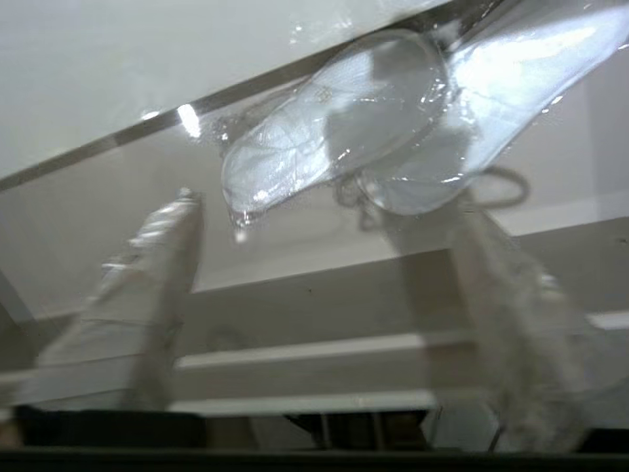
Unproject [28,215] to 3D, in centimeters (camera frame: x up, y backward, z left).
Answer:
(3.3, -65.2, 46.0)

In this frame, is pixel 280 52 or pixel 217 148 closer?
pixel 280 52

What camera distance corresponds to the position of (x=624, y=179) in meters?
0.43

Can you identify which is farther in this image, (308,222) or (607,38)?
(308,222)

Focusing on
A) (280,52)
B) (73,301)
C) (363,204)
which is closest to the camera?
(280,52)

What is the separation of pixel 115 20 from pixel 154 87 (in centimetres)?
4.6

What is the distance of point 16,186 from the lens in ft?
2.01

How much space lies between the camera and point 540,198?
45.8cm

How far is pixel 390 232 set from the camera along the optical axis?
51.7cm

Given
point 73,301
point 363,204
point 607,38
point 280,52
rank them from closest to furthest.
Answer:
point 280,52
point 607,38
point 363,204
point 73,301

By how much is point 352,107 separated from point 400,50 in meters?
0.06

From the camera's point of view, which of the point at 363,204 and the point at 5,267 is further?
the point at 5,267

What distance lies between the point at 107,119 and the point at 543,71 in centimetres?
35.9

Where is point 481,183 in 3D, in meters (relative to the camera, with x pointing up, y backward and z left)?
(0.056, -0.464, -0.179)

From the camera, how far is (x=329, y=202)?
20.36 inches

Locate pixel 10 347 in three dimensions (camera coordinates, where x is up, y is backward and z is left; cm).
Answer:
(-20.8, -74.9, 56.5)

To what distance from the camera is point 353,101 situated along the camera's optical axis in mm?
394

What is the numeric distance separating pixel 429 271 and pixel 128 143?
41.3cm

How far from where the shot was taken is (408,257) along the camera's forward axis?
0.53 m

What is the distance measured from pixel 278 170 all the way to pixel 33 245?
0.50 metres

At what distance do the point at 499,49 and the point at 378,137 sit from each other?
0.12 meters

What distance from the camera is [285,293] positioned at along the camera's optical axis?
54.3cm

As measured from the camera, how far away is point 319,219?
0.53 m
